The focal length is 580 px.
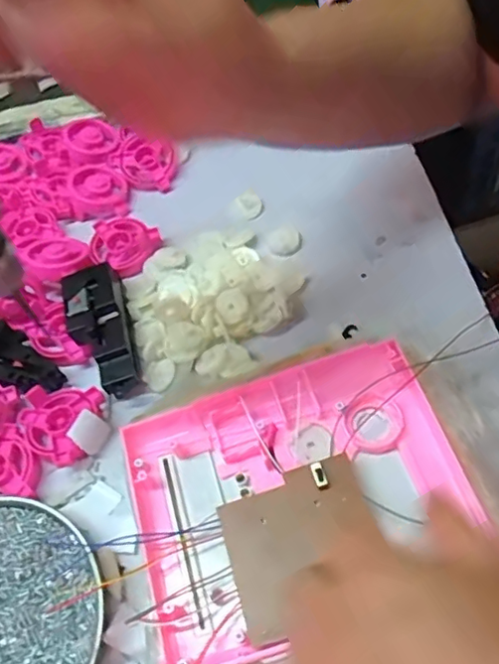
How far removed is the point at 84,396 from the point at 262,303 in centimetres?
13.4

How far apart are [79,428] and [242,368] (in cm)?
10.9

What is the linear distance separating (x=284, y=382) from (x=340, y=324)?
84 mm

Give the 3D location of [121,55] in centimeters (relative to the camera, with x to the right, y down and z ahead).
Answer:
(-3.8, -8.0, 17.2)

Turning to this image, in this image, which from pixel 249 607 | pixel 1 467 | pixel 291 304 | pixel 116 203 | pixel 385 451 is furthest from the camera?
pixel 116 203

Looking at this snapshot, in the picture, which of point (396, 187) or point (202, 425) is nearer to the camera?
point (202, 425)

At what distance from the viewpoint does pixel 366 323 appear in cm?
39.2

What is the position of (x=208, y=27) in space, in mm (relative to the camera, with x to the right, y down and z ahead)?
(-13, -93, 183)

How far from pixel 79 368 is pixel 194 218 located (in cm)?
15.5

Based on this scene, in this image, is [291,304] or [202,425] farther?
[291,304]

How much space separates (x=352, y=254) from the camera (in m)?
0.43

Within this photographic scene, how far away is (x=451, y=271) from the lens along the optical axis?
0.40 m

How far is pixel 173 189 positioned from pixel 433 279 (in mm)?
224

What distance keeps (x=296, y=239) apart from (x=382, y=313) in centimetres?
8.8

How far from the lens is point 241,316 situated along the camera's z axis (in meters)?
0.39

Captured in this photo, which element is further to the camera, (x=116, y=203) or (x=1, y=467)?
(x=116, y=203)

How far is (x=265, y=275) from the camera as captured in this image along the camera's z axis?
0.42m

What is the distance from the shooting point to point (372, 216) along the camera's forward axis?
44.0 centimetres

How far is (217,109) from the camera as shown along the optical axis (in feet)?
0.70

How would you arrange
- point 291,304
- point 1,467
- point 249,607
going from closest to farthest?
point 249,607 → point 1,467 → point 291,304

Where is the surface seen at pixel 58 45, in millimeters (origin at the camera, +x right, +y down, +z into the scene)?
(-54, -80, 164)

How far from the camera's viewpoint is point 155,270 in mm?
436

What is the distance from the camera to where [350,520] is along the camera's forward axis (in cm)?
28.2
